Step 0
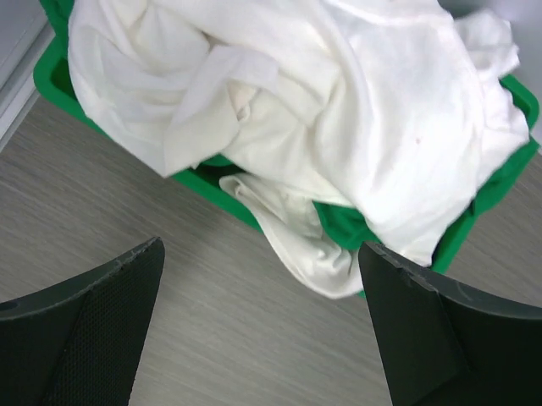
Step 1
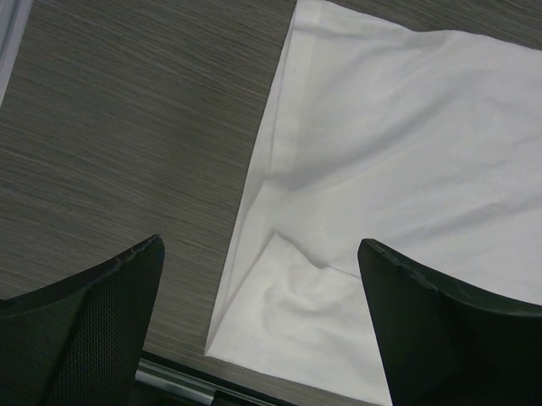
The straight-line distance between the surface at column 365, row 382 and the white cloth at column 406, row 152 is 22.8 cm.
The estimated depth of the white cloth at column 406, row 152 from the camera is 30.5 cm.
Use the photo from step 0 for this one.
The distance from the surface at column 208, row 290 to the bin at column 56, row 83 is 21.6 cm.
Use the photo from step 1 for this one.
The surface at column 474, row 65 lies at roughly 29.8 cm from the camera.
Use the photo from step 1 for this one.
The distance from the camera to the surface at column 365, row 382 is 32.7 cm.
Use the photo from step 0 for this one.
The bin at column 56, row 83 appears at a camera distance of 23.6 cm.
